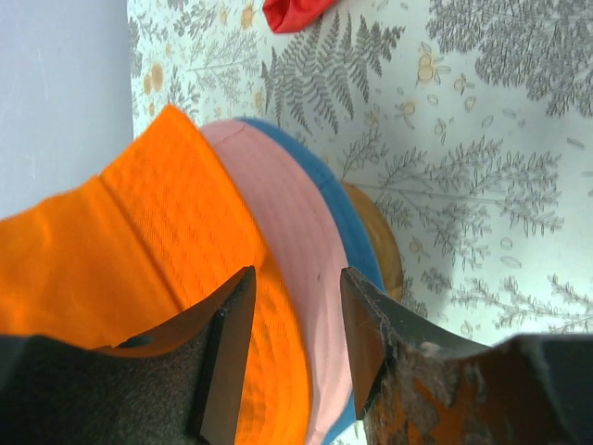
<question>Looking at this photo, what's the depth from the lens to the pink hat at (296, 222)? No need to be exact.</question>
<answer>176 mm</answer>
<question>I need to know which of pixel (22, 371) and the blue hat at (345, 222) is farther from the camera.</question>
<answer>The blue hat at (345, 222)</answer>
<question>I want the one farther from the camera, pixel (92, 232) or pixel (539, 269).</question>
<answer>Pixel (539, 269)</answer>
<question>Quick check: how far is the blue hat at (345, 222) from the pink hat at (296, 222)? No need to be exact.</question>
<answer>33 mm</answer>
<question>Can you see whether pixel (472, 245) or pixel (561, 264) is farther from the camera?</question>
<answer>Pixel (472, 245)</answer>
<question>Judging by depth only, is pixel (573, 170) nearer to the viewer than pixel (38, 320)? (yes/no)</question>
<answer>No</answer>
